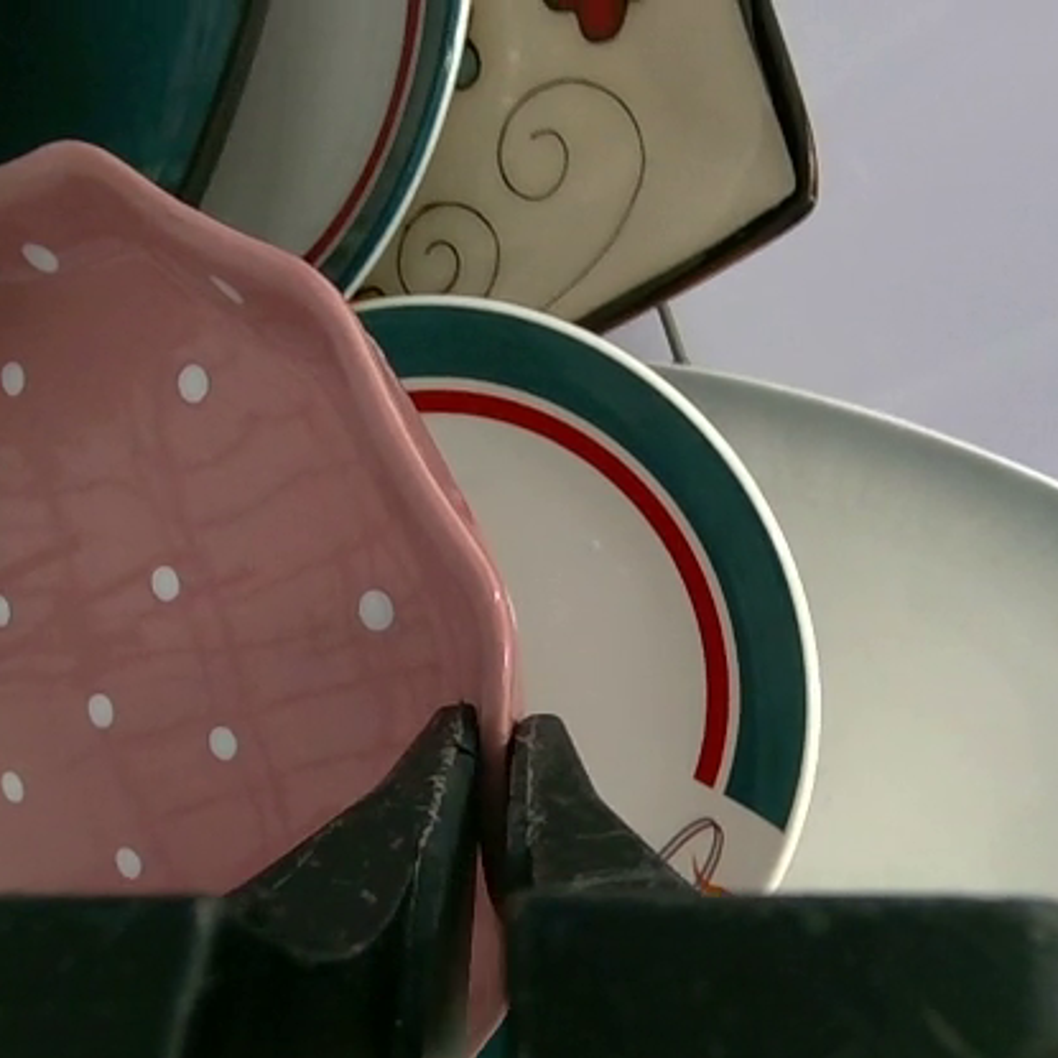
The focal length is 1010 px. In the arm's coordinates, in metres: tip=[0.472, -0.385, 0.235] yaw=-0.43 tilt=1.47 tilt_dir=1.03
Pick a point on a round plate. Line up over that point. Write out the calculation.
Round plate: pixel (340, 115)
Where the gripper would land: (299, 806)
Gap right in the image: about -0.030 m, ignoring height (the point only appears right of the landing spot because of the viewpoint)
Gap up in the image: about 0.147 m
Image right, in the arm's axes = (cos(yaw), sin(yaw)) = (cos(-0.43), sin(-0.43)) = (0.909, -0.417)
Image up, in the arm's axes = (-sin(yaw), cos(yaw)) = (0.417, 0.909)
Move = gap right * image right + gap up * image up = -0.030 * (0.909, -0.417) + 0.147 * (0.417, 0.909) = (0.034, 0.146) m
Goal = tip + move = (0.472, -0.385) + (0.034, 0.146) = (0.506, -0.239) m
Distance to move = sqrt(0.034^2 + 0.146^2) = 0.150 m
Already lined up (within 0.02 m)? 0.150 >= 0.02, so no
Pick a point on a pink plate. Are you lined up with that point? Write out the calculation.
Pink plate: pixel (177, 587)
Where the gripper would land: (299, 806)
Gap right in the image: about -0.027 m
Gap up in the image: about 0.036 m
Image right, in the arm's axes = (cos(yaw), sin(yaw)) = (cos(-0.43), sin(-0.43)) = (0.909, -0.417)
Image up, in the arm's axes = (-sin(yaw), cos(yaw)) = (0.417, 0.909)
Move = gap right * image right + gap up * image up = -0.027 * (0.909, -0.417) + 0.036 * (0.417, 0.909) = (-0.010, 0.044) m
Goal = tip + move = (0.472, -0.385) + (-0.010, 0.044) = (0.462, -0.341) m
Distance to move = sqrt((-0.010)^2 + 0.044^2) = 0.045 m
Lined up (within 0.02 m)? 0.045 >= 0.02, so no
